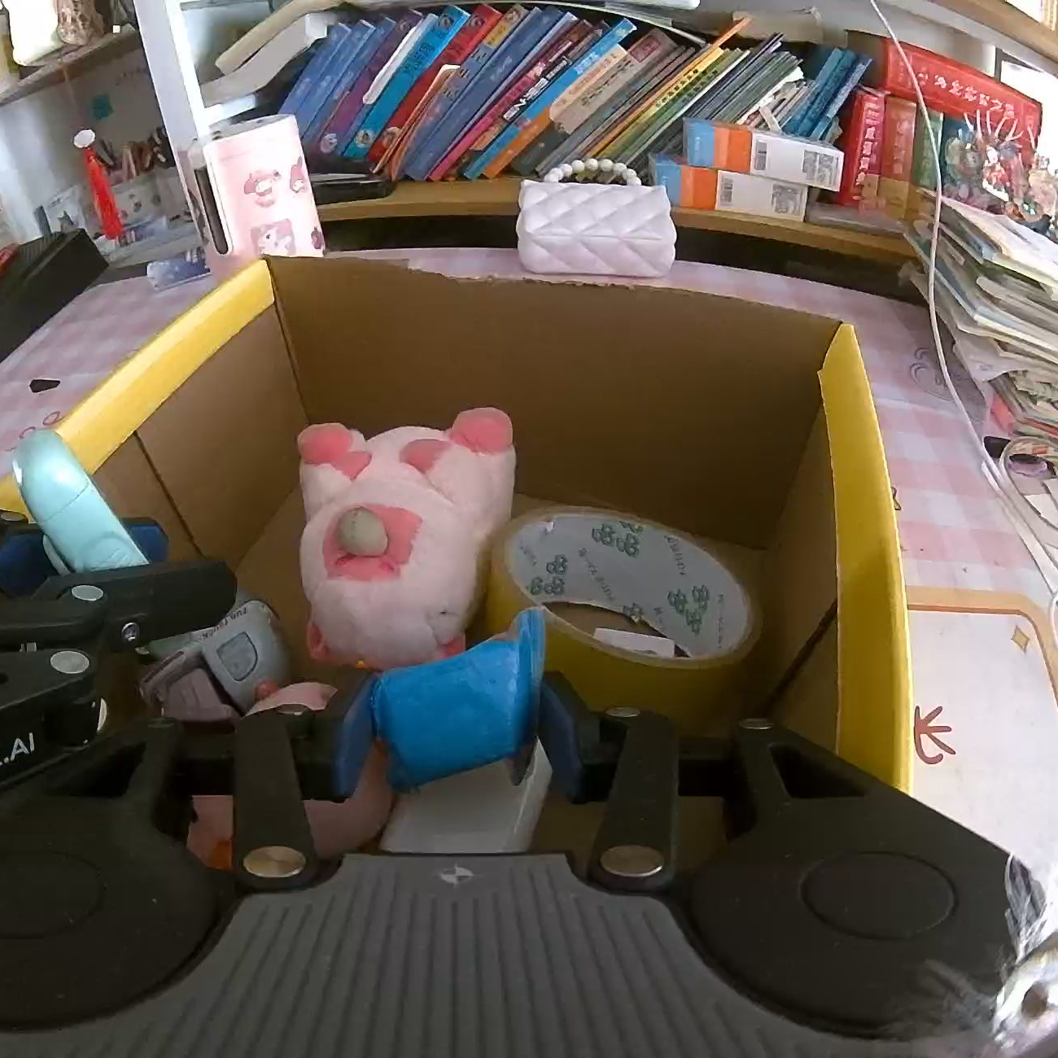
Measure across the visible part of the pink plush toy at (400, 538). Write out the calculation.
Physical span: about 5.9 cm
Edges: (301, 541), (489, 537)
Apparent span = sqrt((489 - 301)^2 + (541 - 537)^2) = 188 px
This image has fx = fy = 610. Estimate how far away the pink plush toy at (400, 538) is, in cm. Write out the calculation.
Distance = focal length * physical span / apparent span = 610 * 5.9 / 188 = 19.1 cm
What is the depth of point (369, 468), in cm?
20.5
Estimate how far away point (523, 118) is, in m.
0.48
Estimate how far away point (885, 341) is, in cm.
36.7
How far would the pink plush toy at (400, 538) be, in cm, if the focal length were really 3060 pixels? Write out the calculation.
Distance = focal length * physical span / apparent span = 3060 * 5.9 / 188 = 96.0 cm
